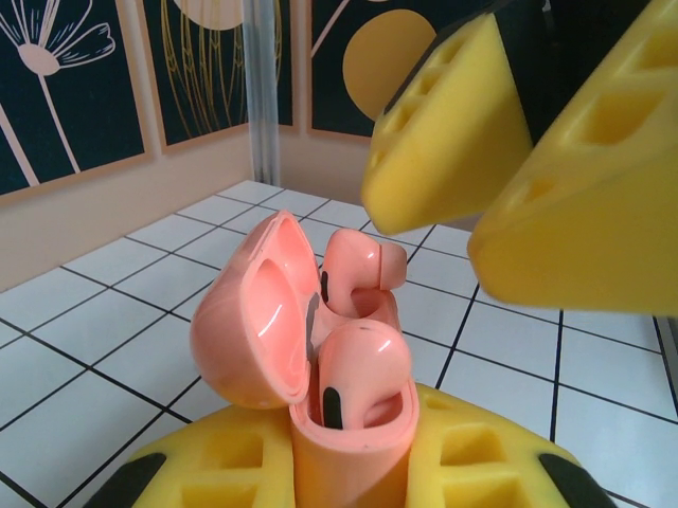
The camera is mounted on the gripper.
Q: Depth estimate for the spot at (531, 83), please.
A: about 12.0 centimeters
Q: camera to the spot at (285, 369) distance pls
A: about 6.4 centimeters
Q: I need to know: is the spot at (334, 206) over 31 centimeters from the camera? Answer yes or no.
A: yes
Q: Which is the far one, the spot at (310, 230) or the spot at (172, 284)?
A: the spot at (310, 230)
